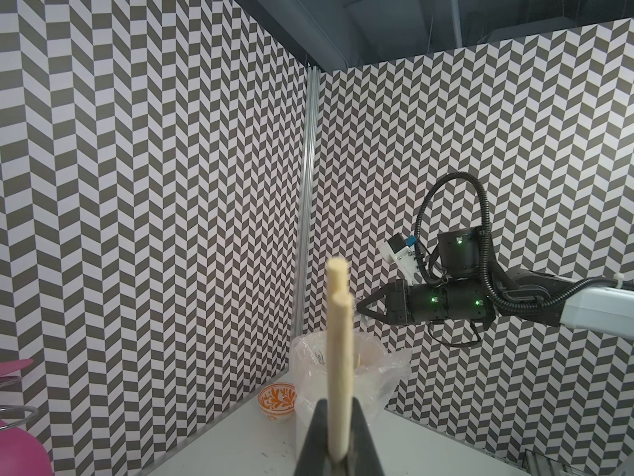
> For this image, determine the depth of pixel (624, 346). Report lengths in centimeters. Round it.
Approx. 52 centimeters
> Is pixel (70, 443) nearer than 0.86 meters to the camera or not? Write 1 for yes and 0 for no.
1
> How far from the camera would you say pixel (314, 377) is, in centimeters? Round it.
Approx. 46 centimeters
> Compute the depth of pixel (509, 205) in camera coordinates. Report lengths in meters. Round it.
Approx. 0.61 meters
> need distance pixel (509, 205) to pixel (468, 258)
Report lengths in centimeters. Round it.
Approx. 35 centimeters
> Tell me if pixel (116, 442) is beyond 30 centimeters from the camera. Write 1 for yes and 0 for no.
1
